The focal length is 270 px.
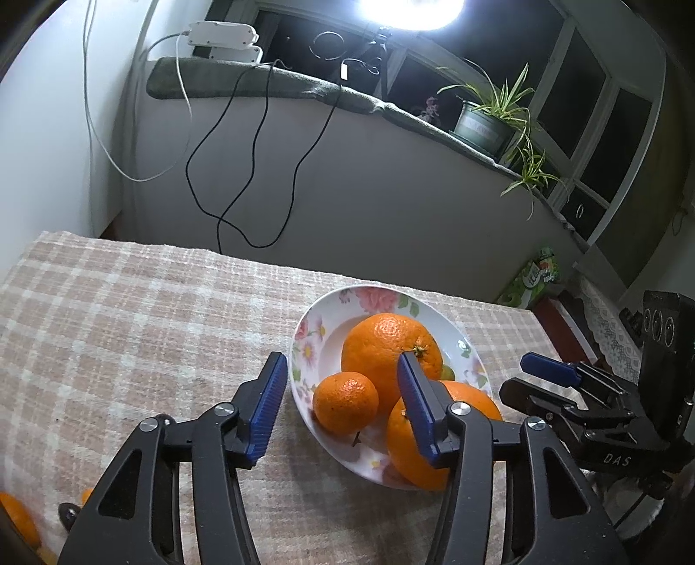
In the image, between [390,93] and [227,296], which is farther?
[390,93]

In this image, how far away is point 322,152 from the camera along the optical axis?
44.1 cm

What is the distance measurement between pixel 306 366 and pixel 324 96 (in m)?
0.420

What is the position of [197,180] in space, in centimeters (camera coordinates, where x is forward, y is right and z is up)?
(40.9, -26.6, 20.0)

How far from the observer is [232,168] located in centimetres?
41.3

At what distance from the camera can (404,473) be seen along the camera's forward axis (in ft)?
0.382

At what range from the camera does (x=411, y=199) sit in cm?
54.9

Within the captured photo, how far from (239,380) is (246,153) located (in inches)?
15.36

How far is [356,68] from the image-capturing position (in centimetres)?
42.6

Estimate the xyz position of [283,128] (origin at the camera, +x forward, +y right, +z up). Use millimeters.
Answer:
(389, -101, 273)

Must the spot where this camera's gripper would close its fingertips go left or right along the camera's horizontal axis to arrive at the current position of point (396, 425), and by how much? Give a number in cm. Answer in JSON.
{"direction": "right", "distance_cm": 2.7}

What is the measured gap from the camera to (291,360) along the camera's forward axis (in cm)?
16.2

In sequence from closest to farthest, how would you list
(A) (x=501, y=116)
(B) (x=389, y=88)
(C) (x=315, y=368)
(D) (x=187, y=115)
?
(C) (x=315, y=368) → (D) (x=187, y=115) → (A) (x=501, y=116) → (B) (x=389, y=88)

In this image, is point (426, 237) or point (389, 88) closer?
point (426, 237)

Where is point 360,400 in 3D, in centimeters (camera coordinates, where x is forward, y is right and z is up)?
(13.3, 0.9, -5.9)

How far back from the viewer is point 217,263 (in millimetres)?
242

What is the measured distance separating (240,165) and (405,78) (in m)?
1.007

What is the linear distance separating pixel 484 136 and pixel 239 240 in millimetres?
624

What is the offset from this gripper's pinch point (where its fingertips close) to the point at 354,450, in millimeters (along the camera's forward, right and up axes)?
(9, 7, -61)

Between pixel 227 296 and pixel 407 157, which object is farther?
pixel 407 157

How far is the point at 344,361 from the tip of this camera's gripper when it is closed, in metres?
0.048

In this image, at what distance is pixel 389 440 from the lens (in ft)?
0.400

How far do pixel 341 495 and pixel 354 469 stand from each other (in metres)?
0.036

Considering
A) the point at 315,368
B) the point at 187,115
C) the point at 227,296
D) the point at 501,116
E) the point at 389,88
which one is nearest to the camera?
the point at 315,368

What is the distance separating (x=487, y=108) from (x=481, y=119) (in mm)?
44

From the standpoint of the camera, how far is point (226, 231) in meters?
0.507

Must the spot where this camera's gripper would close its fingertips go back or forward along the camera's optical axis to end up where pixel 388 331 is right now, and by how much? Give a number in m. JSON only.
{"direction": "forward", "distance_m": 0.040}
